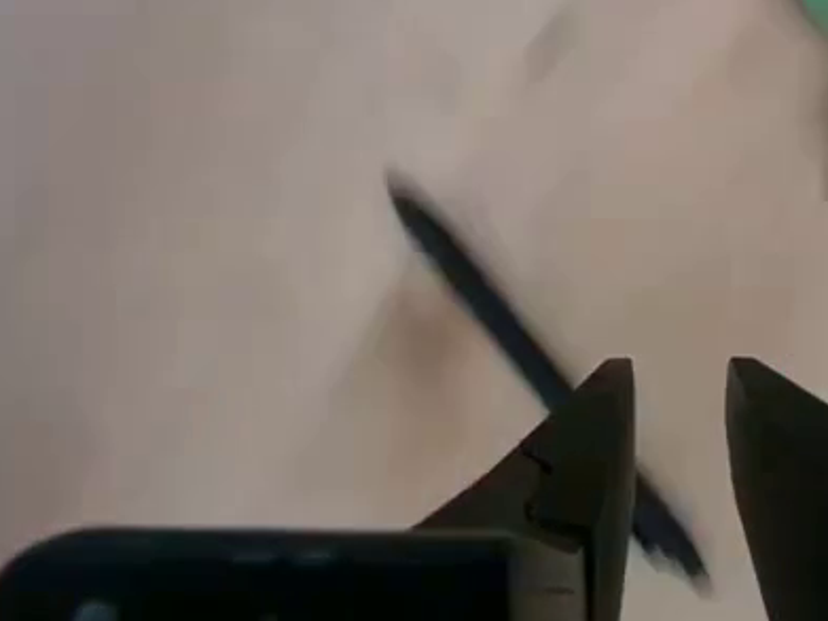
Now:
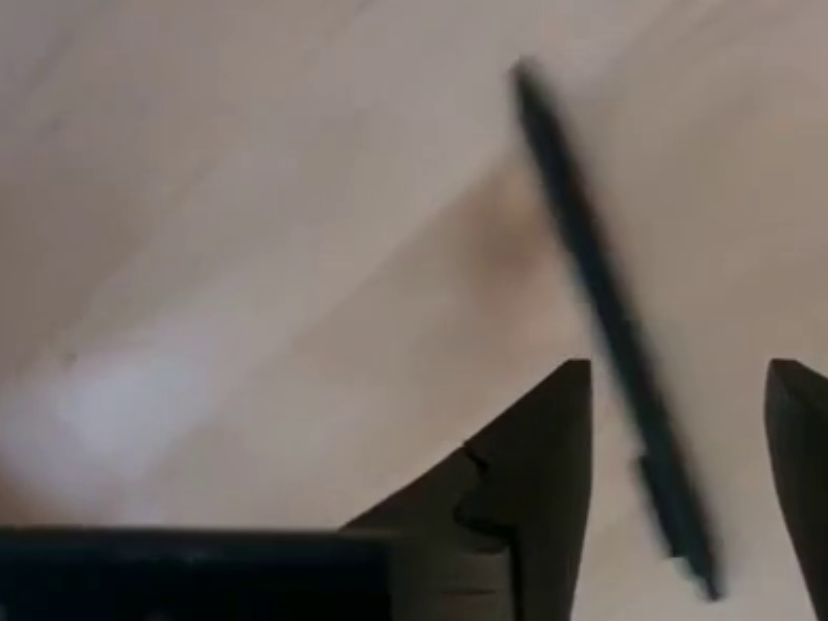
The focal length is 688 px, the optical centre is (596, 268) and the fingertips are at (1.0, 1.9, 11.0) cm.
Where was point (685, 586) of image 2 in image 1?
[681, 586]
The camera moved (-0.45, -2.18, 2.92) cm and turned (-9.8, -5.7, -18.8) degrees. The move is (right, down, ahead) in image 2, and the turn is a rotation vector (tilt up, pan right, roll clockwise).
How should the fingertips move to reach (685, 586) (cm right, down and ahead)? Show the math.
Match in image 1: (681, 586)
Lens distortion: small
With the camera's turn undone = (681, 586) rotated by (9.8, 5.7, 18.8) degrees = (659, 477)
Shift in y = 477 − 586 = -109 px
Pixels from centre = 477 − 268 = 209 px
Depth = (focal length × move down − pixels from centre × move ahead) / shift = (688 × (-2.18) − 209 × 2.92) / (-109) = (-1499.84 − 610.28) / (-109) = -2110.12 / (-109) = 19.4 cm
Right of the camera = (x − centre x) × depth / focal length = (685 − 596) × 19.4 / 688 = 2.5 cm
Down from the camera = (y − centre y) × depth / focal length = (586 − 268) × 19.4 / 688 = 9.0 cm
Offset = (right, down, depth) − fingertips = (2.5, 9.0, 19.4) − (1.0, 1.9, 11.0) = (1.5, 7.1, 8.4) cm
Would closing now pinch that exact spot? no
